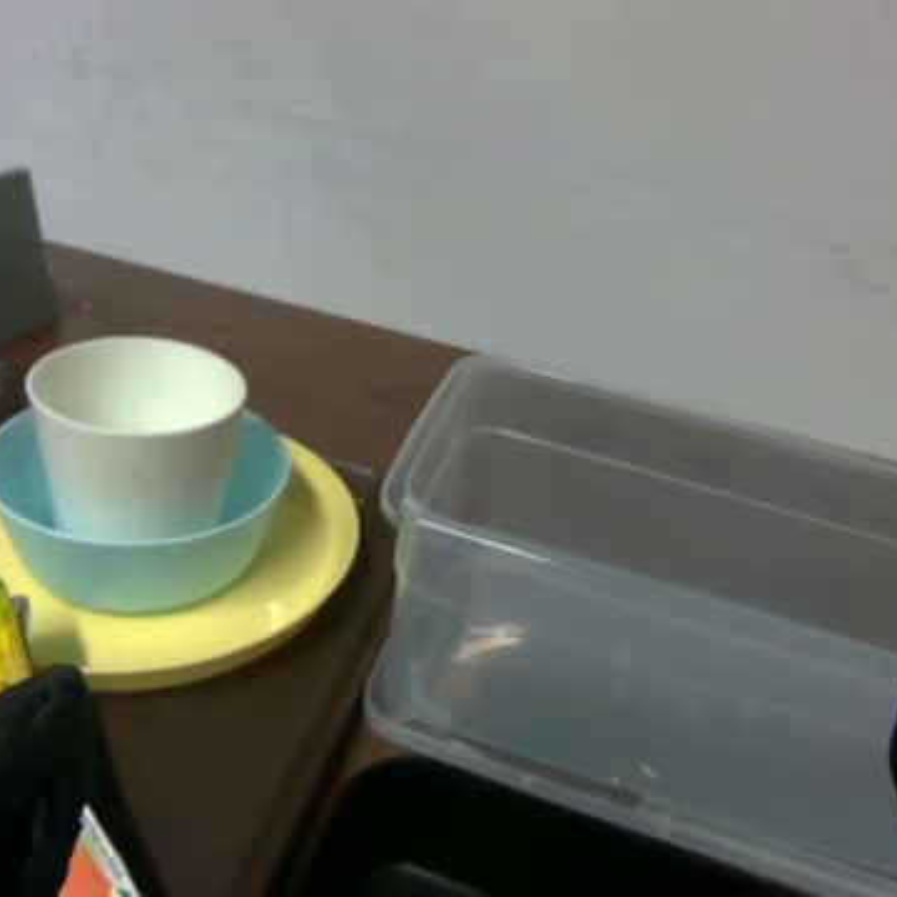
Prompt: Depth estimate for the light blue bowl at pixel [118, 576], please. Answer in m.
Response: 0.300 m

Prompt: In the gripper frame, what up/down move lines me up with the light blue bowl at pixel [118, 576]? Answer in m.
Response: down by 0.098 m

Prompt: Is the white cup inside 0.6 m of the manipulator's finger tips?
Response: yes

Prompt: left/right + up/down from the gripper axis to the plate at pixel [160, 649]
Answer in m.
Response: left by 0.125 m / down by 0.128 m

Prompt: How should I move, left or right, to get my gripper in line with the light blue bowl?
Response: left

